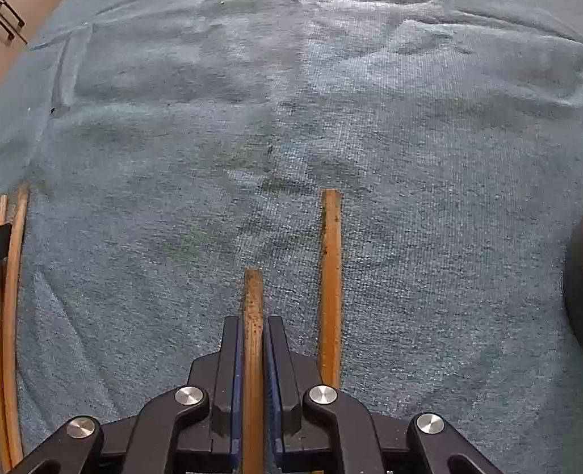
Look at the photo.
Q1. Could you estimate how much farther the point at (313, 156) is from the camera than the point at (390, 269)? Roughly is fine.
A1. around 2 cm

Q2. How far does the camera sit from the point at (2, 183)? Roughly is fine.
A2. around 18 cm

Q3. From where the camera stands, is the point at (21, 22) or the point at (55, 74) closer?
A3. the point at (55, 74)

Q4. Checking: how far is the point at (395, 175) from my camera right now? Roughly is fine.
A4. around 14 cm

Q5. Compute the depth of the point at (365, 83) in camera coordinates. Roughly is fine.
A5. around 16 cm

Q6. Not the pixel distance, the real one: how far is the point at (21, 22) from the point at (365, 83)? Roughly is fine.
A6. around 108 cm

